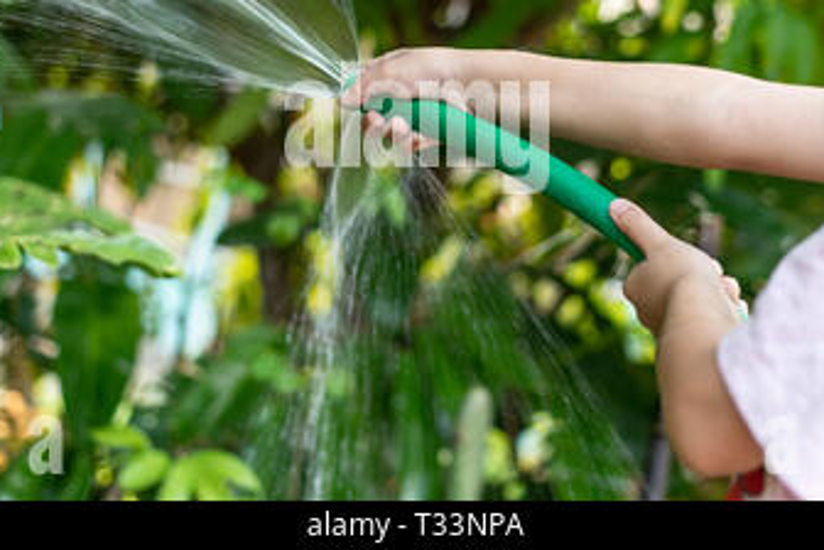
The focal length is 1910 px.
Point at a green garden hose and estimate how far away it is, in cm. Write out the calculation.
Position in the image: (511, 160)
Edges: (371, 99), (641, 251)
Apparent size = √((641 − 371)² + (251 − 99)²) = 310 px
True size ≈ 17.0 cm
Depth = focal length × true size / apparent size = 1910 × 17.0 / 310 = 104.7 cm
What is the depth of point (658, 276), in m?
1.012
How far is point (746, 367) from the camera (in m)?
0.916
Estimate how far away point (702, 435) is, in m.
0.940
